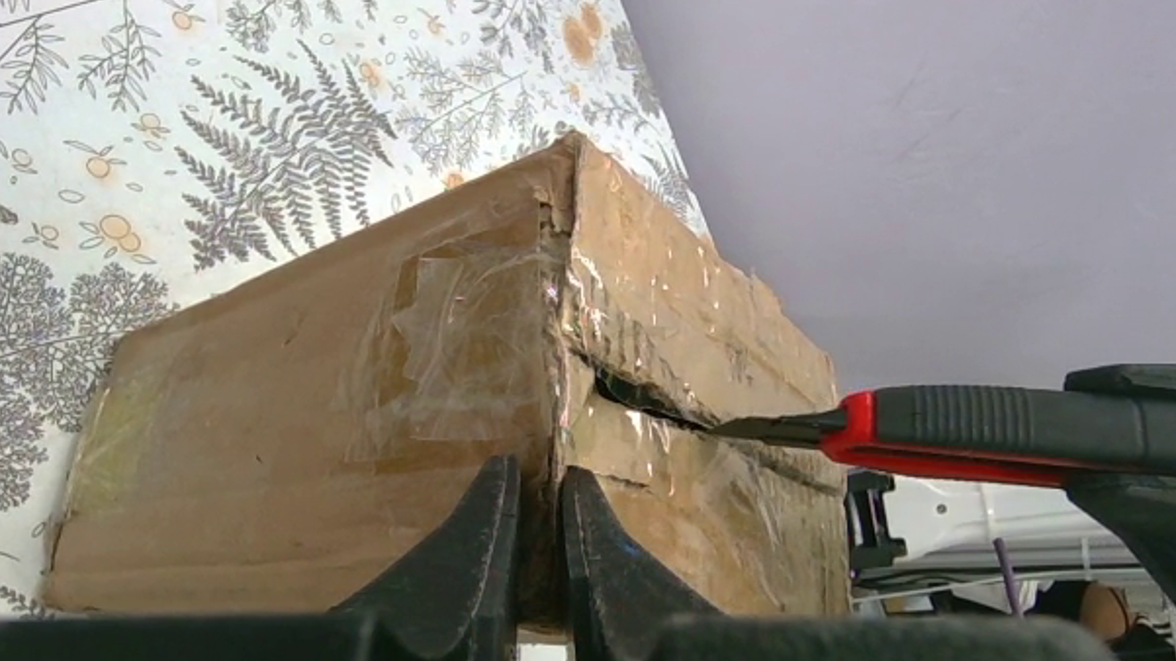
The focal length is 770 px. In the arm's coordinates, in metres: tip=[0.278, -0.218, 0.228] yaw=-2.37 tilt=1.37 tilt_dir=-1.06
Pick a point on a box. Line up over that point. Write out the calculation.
Box: at (288, 429)
Where the gripper would land: (82, 563)
Error right in the image: about -0.011 m, after correcting for the viewing angle (in raw pixels, the point is right of the landing spot)
Error up in the image: about 0.020 m
Image right, in the arm's axes = (cos(yaw), sin(yaw)) = (cos(-2.37), sin(-2.37)) = (-0.717, -0.697)
Image up, in the arm's axes = (-sin(yaw), cos(yaw)) = (0.697, -0.717)
Move = error right * image right + error up * image up = -0.011 * (-0.717, -0.697) + 0.020 * (0.697, -0.717) = (0.022, -0.007) m
Goal = tip + move = (0.278, -0.218) + (0.022, -0.007) = (0.300, -0.225) m
Length of the move = sqrt(0.022^2 + (-0.007)^2) = 0.023 m
Lined up before the move (within 0.02 m)? 0.023 >= 0.02, so no
